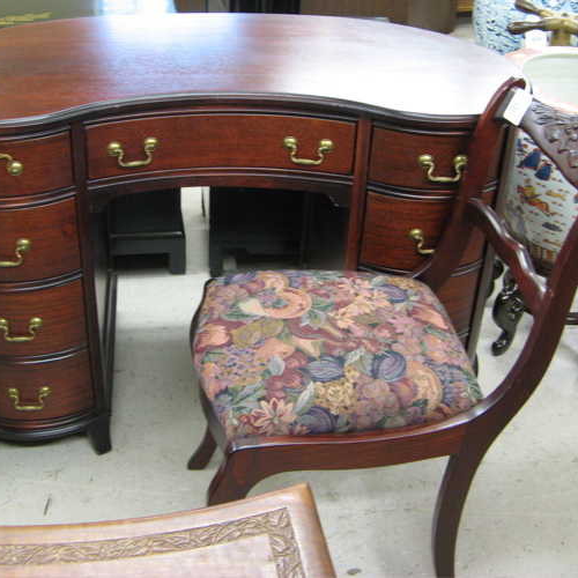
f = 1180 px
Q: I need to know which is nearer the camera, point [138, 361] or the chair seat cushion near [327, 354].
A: chair seat cushion near [327, 354]
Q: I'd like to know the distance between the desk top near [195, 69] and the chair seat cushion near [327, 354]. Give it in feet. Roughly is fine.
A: 2
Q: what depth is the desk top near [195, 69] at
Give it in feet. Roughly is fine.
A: 7
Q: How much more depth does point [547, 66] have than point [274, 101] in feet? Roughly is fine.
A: 2
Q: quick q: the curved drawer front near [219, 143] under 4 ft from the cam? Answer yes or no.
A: No.
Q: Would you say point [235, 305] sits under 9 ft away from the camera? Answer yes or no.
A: Yes.
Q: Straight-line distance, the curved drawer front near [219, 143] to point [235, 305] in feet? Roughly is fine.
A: 1
